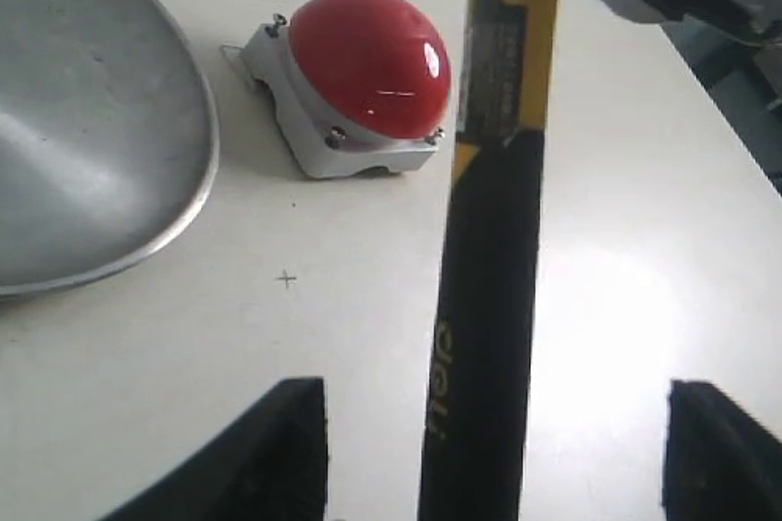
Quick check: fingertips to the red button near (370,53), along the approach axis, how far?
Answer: 27.4cm.
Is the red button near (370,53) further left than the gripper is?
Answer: Yes.
